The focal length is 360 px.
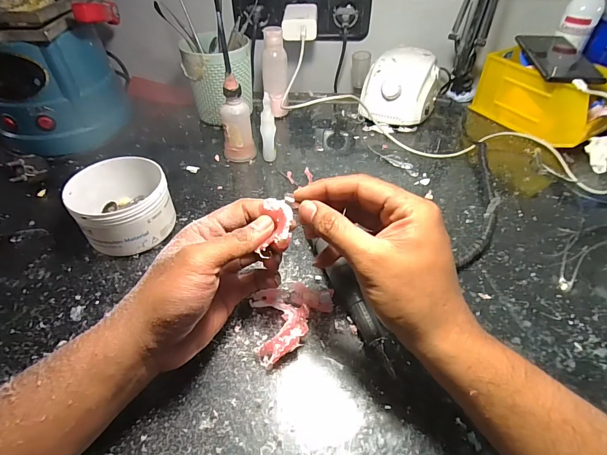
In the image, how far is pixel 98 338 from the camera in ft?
0.719

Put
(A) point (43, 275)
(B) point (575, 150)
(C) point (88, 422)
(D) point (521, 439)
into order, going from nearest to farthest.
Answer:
(D) point (521, 439) < (C) point (88, 422) < (A) point (43, 275) < (B) point (575, 150)

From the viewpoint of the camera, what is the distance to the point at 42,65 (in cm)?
41.7

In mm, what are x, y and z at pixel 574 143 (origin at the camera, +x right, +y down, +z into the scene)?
(368, -114, 485)

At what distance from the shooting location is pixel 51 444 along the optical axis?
20.0 centimetres

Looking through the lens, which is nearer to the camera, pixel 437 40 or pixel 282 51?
pixel 282 51

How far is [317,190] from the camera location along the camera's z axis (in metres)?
0.252

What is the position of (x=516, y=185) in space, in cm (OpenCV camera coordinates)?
(27.2, -5.3, 45.7)

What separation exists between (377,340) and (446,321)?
0.284 ft

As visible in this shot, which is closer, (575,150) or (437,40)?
(575,150)

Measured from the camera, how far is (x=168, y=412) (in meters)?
0.260

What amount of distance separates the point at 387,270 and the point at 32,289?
13.01 inches

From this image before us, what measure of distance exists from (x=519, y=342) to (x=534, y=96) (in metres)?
0.375

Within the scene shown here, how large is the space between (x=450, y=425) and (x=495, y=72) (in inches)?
19.91

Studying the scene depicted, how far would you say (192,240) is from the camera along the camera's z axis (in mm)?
259

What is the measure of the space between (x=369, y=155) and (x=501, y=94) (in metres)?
0.239

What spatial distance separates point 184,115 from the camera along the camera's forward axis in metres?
0.571

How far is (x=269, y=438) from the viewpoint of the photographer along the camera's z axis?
0.816 feet

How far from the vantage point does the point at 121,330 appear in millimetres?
222

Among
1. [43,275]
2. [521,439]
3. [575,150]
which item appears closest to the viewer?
[521,439]

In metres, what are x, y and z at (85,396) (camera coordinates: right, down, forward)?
(-0.128, 0.099, 0.210)

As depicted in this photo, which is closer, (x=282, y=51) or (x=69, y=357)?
(x=69, y=357)

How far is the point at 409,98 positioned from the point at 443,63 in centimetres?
13.6
